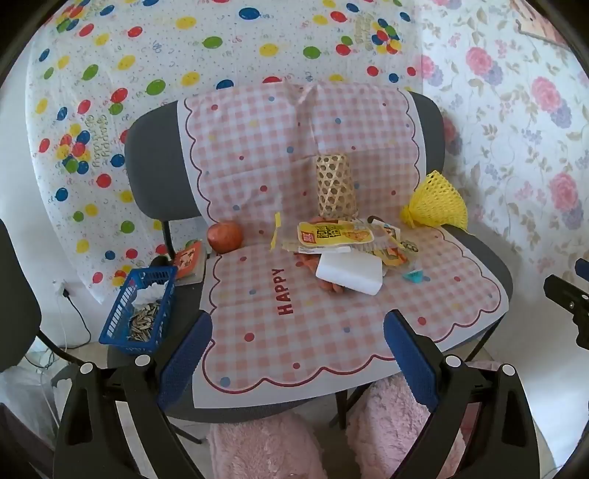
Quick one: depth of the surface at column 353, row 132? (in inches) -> 17.7 in
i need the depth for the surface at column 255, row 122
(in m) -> 0.402 m
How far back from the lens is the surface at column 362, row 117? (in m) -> 0.442 m
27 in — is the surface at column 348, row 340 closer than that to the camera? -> yep
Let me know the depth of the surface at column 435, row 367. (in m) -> 0.061 m
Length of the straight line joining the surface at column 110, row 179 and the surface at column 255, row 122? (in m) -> 0.436 m
